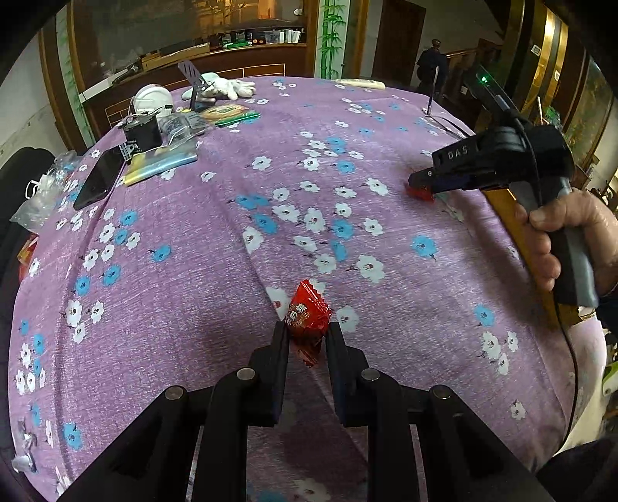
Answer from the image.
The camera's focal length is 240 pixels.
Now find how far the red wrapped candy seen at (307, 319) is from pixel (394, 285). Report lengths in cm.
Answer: Roughly 10 cm.
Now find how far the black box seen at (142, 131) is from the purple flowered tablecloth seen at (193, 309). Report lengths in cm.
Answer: Roughly 30 cm.
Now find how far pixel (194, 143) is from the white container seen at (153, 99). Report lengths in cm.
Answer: Roughly 18 cm.
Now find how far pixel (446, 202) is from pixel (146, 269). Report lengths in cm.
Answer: Roughly 32 cm.
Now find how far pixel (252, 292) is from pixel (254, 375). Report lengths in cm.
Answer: Roughly 10 cm.
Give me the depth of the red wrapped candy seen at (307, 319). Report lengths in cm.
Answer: Roughly 11 cm.
